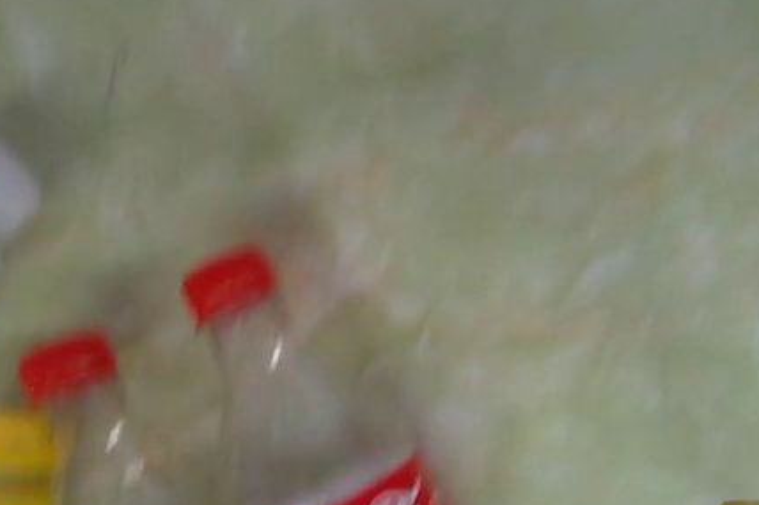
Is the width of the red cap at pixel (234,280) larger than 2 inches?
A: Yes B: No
B: No
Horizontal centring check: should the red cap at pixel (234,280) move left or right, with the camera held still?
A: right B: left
A: right
